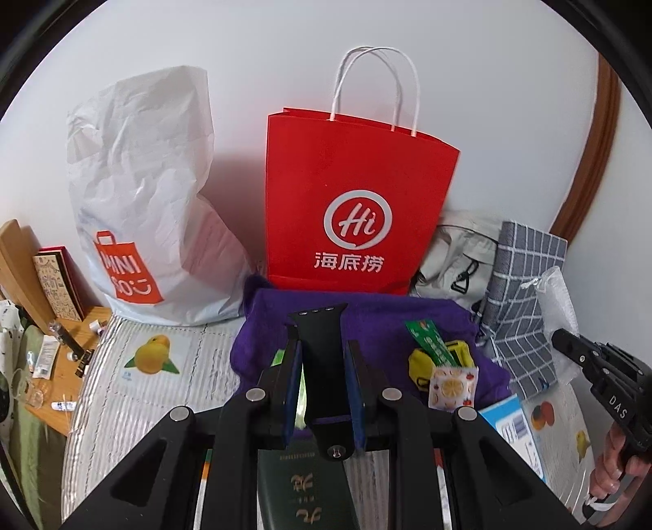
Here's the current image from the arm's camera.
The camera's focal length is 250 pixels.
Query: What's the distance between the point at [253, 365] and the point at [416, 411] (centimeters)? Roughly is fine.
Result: It comes to 24cm.
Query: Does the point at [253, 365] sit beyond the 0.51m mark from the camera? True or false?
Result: false
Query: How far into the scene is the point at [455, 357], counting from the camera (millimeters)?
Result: The camera is 324mm from the point at [455, 357].
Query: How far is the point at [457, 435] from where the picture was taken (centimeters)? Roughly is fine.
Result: The point at [457, 435] sits about 5cm away.
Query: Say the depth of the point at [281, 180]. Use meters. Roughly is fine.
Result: Maybe 0.26m.
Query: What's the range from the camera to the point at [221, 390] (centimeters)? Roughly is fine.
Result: Depth: 27cm.
